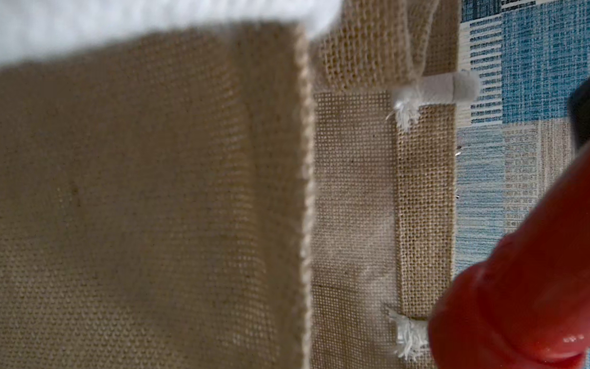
> Point (446,248) is how far from the camera? Reply in plain English.
I'd say 8.0 in.
> At what distance from the camera does point (6,353) appear? Reply in plain English.
About 5.9 in.
> Depth reading at point (374,247)? Reply in plain English.
Looks like 8.6 in.
> Of point (472,35) and point (36,368), which one is farther from the camera? Reply in plain English.
I think point (472,35).
> What's the range from the camera to point (342,349)? Reply in plain English.
Close to 9.2 in.
> How far from the camera would you say point (37,321) is? Reply in plain English.
I'd estimate 5.3 in.
> How much distance lies between point (446,248) and point (374,247), point to point? Reply in plain English.
Just about 1.7 in.
